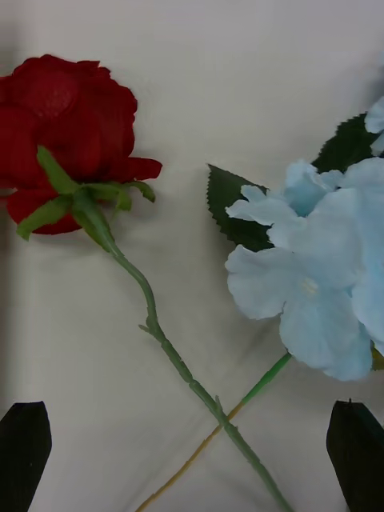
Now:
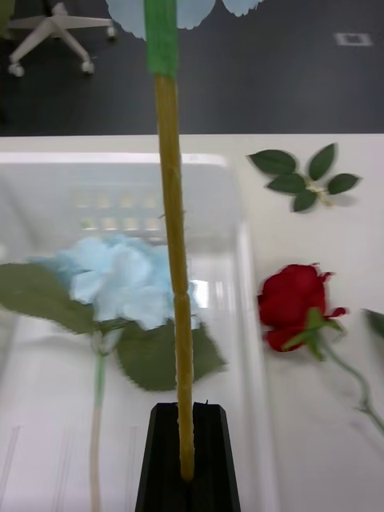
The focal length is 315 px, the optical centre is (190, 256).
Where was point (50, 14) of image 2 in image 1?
out of view
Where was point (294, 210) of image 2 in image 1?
out of view
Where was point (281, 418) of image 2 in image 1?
[32, 334]
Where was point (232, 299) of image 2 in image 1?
out of view
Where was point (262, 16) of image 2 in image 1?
out of view
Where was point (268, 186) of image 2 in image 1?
out of view
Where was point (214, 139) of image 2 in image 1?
out of view
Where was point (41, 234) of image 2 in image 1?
out of view
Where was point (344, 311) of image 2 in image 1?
[152, 168]
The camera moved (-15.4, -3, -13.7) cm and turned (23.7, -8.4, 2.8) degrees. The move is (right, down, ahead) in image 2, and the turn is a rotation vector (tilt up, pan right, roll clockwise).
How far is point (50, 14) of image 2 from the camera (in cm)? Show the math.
In image 1: out of view, so can't triangulate
Estimated depth ≈ 183.0 cm
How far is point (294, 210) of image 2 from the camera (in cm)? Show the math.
In image 1: out of view, so can't triangulate
Estimated depth ≈ 42.6 cm
